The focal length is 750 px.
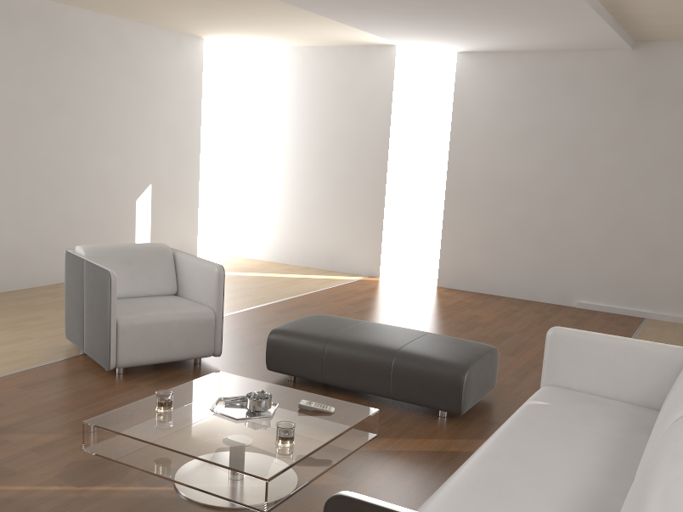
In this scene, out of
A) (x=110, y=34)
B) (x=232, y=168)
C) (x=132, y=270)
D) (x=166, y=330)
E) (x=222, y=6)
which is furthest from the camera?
(x=232, y=168)

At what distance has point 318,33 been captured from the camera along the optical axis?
25.6ft

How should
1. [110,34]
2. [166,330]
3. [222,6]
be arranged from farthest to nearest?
1. [110,34]
2. [222,6]
3. [166,330]

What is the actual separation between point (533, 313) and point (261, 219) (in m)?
3.70

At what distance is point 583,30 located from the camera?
6308 mm

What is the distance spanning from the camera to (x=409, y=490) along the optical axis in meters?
3.26

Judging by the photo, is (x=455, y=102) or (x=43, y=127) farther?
(x=455, y=102)

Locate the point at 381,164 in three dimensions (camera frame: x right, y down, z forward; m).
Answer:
(0.44, -1.03, 8.54)

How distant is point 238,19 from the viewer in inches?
285

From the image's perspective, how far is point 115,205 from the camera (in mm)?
7731

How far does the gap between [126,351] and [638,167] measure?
5179mm

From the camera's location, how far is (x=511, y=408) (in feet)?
14.5

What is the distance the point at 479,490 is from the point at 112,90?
6.27 metres

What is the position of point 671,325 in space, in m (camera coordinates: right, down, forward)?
(3.07, 0.65, 7.08)

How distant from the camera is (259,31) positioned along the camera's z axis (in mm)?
7928

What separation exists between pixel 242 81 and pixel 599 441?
24.0 feet

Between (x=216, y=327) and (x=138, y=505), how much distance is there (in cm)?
196

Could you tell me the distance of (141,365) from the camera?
4572 millimetres

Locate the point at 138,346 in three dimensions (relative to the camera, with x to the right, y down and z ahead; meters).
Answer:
(-1.23, 0.55, 4.52)

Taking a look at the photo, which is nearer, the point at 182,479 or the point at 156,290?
the point at 182,479

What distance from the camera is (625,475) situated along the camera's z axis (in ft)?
8.76

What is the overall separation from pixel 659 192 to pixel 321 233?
3707mm
